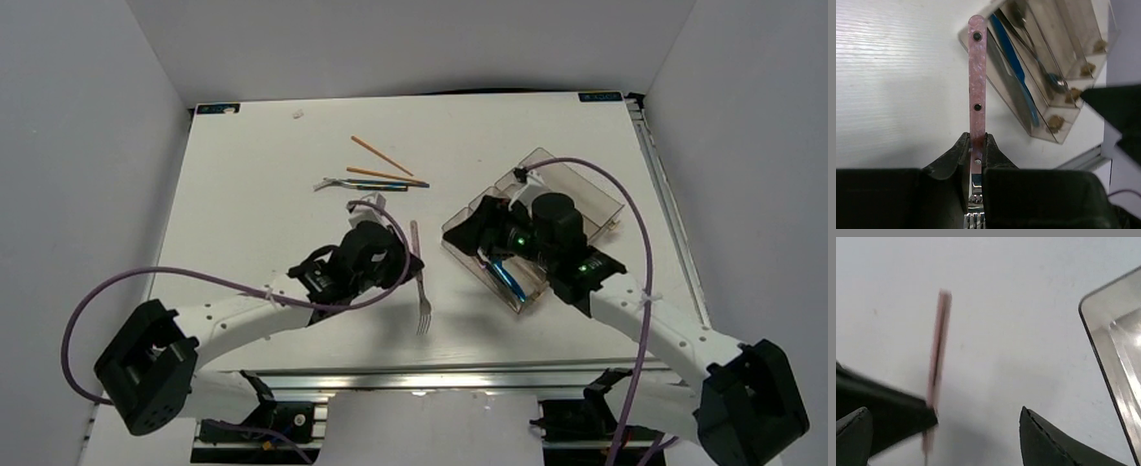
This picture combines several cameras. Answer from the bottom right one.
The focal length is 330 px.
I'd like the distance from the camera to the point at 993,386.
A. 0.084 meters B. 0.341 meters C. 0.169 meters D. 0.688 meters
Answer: B
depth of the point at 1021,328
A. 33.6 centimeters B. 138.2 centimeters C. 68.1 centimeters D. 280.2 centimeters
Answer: A
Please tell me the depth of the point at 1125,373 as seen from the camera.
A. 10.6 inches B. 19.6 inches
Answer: A
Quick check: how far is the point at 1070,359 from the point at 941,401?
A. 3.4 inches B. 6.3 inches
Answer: B
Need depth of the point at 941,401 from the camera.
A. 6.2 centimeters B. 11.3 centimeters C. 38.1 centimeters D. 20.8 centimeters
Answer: C
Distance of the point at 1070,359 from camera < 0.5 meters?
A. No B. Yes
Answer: B
